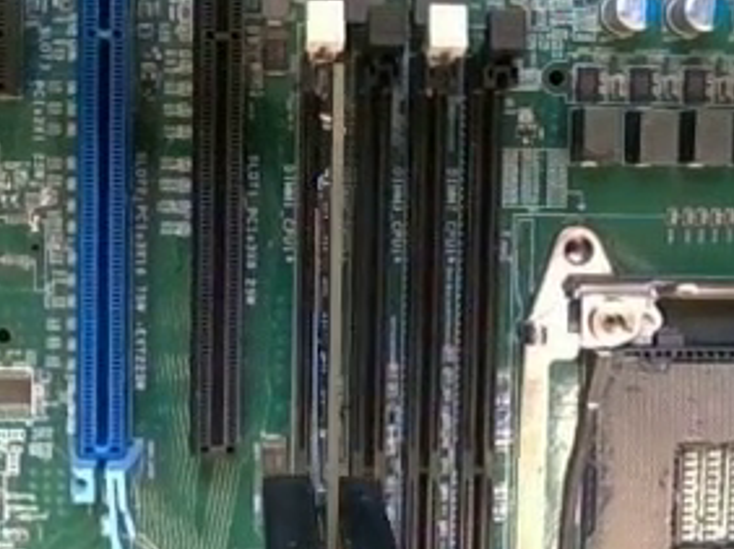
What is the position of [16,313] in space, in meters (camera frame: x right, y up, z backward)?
(-0.065, -0.007, -0.184)

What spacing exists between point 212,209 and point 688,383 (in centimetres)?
9.5

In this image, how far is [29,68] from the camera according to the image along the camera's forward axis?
179mm

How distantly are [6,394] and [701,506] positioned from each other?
0.13 meters

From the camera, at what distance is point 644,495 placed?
204 mm

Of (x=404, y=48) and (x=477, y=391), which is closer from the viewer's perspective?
(x=404, y=48)

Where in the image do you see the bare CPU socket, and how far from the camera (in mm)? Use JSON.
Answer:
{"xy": [714, 474], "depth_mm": 207}

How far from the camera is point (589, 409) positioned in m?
0.20

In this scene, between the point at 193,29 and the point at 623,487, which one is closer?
the point at 193,29

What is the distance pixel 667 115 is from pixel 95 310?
0.357 ft

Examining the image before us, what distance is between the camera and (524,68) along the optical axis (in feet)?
0.63

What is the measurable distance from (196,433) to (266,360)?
19 mm

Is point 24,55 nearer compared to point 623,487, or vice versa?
point 24,55

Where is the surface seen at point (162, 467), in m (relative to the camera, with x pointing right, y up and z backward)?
(-0.039, -0.036, -0.192)

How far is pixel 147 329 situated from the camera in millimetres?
189

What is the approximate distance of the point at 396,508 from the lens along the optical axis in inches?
7.73

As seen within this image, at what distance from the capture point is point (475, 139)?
7.44 inches

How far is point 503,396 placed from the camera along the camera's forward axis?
0.20 meters

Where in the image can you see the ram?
[337, 269]
